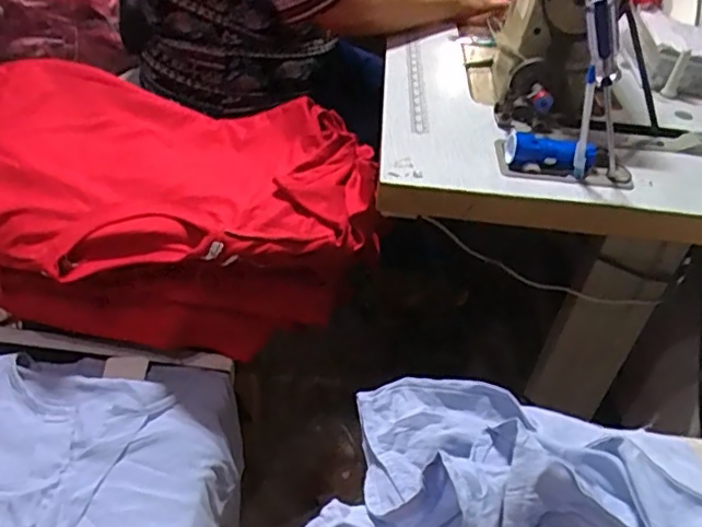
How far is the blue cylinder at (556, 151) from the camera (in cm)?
70.3
